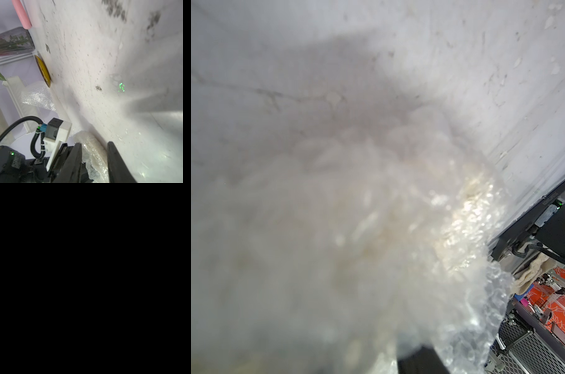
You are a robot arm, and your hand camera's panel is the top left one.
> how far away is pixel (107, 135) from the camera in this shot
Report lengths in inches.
6.9 inches.
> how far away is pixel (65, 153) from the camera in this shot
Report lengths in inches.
9.0 inches.
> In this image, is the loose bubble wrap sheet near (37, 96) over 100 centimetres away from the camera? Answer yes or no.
No.
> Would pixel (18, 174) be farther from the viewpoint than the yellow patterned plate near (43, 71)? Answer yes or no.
No.
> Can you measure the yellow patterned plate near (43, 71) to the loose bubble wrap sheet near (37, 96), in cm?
23.4 centimetres.
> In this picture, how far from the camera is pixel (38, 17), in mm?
243 millimetres.
